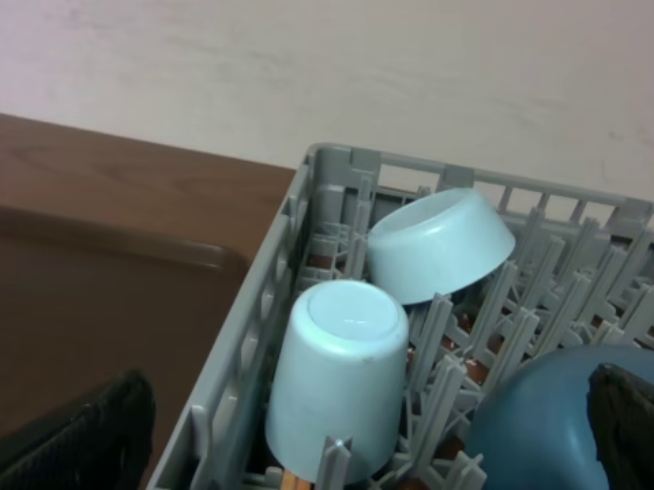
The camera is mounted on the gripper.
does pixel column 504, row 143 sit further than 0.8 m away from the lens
nope
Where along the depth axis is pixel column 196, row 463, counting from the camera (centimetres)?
approximately 17.5 cm
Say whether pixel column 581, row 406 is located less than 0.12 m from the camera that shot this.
nope
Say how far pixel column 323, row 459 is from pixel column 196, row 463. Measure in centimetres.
approximately 4.9 cm
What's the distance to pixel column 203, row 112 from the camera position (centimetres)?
approximately 60.3 cm
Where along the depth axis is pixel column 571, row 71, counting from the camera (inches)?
approximately 19.7 in
